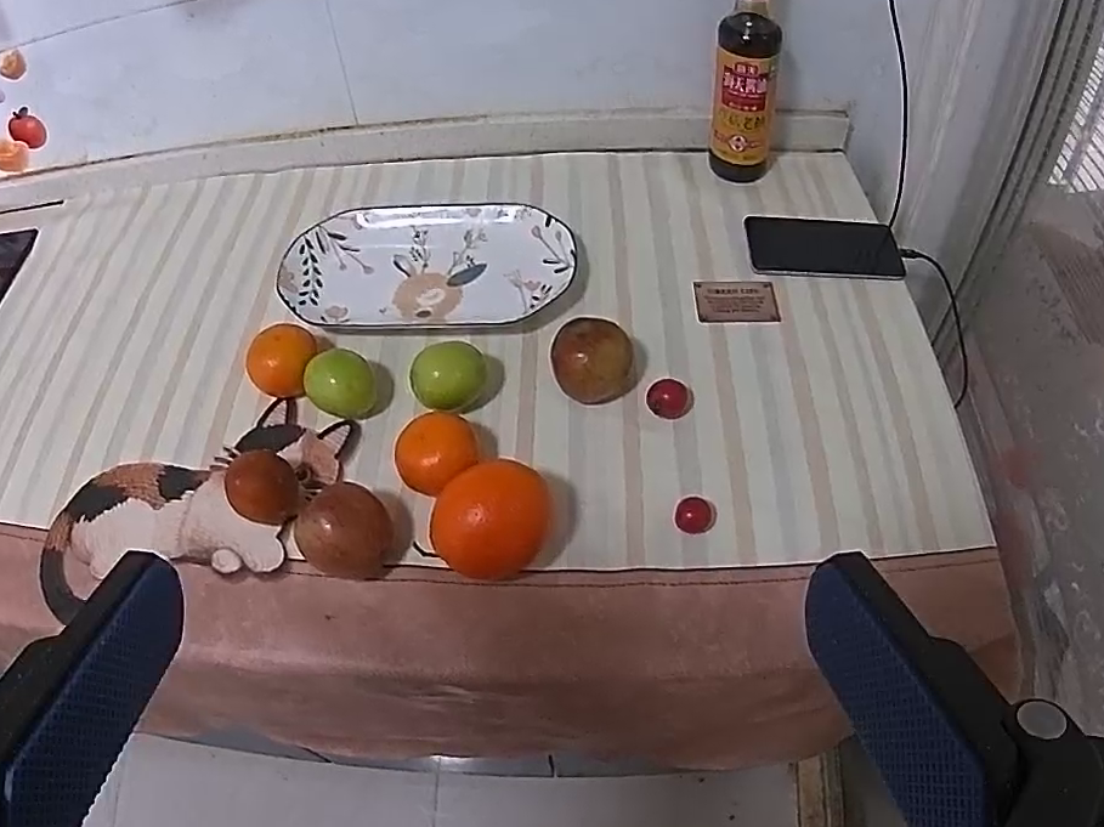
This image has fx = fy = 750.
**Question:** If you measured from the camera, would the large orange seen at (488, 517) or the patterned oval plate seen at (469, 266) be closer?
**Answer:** large orange

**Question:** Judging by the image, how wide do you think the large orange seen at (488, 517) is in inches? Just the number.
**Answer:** 3

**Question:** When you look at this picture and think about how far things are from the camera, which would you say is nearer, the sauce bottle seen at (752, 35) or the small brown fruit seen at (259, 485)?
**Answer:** small brown fruit

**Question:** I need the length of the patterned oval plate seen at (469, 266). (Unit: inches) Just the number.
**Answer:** 11

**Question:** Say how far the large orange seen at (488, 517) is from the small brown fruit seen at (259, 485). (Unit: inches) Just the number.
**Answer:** 7

